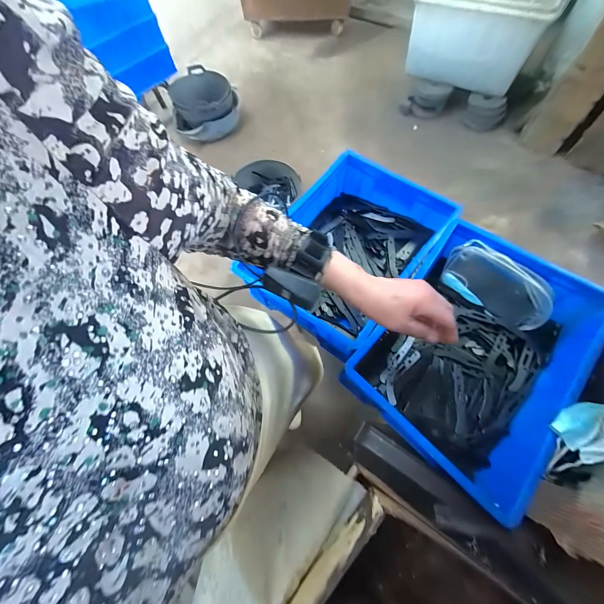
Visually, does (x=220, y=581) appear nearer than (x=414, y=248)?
Yes

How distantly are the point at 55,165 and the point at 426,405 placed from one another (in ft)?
1.869

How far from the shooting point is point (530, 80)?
1687mm

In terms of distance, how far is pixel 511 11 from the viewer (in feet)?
4.440

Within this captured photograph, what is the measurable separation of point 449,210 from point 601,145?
1.580 metres

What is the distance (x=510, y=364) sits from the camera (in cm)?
51.0

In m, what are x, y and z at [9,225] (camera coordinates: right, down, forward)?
(-0.106, -0.028, 0.095)

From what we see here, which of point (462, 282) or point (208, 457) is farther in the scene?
point (462, 282)

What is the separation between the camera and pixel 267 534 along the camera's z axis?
44.2cm

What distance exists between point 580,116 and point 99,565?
226.7cm

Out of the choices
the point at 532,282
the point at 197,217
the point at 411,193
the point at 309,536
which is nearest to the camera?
the point at 197,217

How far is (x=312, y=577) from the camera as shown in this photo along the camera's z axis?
14.04 inches

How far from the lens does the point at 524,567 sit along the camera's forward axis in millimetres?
374

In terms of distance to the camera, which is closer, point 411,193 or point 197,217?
point 197,217

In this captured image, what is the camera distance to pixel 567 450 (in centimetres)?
37.0

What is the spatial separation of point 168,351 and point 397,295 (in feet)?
0.828

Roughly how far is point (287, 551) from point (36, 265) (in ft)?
1.670

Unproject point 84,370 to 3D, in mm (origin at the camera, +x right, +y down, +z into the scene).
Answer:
(-97, 31, 118)

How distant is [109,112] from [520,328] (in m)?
0.683

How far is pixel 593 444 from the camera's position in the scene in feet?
1.148

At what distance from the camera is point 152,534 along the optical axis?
138 millimetres

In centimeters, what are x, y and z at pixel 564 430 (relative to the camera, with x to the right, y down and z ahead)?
(36.7, 18.0, 36.9)

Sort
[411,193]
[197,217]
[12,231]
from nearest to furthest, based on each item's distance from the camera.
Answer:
[12,231], [197,217], [411,193]
